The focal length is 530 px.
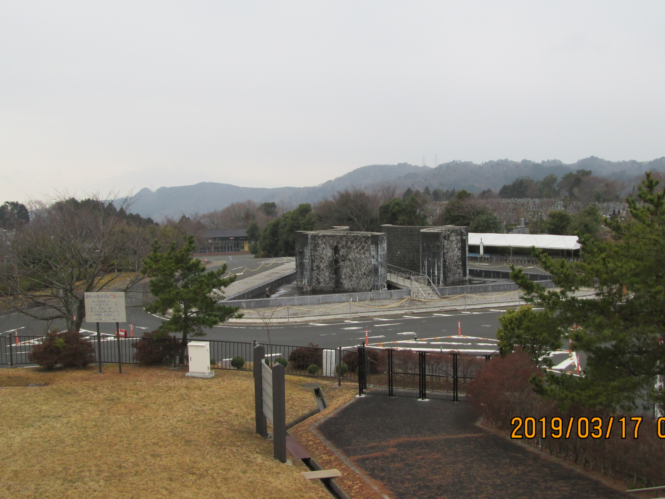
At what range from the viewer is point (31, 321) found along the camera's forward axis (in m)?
25.4

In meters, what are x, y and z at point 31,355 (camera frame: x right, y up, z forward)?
(-7.11, -2.51, 12.53)

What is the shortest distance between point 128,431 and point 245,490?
8.93ft

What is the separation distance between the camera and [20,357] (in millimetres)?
17948

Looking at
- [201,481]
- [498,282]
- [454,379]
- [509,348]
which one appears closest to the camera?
[201,481]

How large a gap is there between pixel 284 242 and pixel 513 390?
55.0 m

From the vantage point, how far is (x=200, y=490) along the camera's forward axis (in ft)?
21.6

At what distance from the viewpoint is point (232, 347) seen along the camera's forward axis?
61.5 feet

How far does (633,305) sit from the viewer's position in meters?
8.60

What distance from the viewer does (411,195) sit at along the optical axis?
5815cm

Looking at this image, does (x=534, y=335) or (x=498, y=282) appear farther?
(x=498, y=282)

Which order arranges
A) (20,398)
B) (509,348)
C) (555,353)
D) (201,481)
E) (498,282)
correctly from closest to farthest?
(201,481)
(20,398)
(509,348)
(555,353)
(498,282)

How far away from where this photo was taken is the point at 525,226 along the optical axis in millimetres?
60098

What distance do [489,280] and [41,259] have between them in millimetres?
29159

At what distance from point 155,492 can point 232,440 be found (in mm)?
2119

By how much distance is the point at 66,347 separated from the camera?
12.5 meters

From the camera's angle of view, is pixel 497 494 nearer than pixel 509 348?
Yes

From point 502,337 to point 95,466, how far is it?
1096 cm

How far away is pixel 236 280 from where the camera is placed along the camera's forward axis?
37.9 meters

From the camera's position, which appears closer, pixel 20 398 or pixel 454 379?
pixel 20 398

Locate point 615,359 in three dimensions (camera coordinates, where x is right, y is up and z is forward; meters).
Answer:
(4.53, -1.77, 8.44)

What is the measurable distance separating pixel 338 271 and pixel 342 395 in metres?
22.7

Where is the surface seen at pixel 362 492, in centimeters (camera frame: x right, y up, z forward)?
(42, -342, 742)
